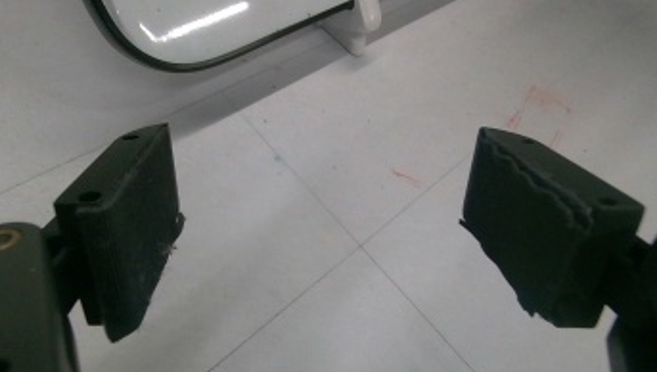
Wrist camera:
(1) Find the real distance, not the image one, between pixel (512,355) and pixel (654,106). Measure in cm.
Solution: Around 21 cm.
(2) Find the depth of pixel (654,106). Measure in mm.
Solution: That's 270 mm.
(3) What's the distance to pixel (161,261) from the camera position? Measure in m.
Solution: I'd say 0.09 m.
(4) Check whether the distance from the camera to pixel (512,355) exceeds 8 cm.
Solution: yes
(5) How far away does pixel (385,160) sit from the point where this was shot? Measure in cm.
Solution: 19 cm or so.
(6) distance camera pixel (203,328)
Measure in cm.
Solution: 13 cm or so.
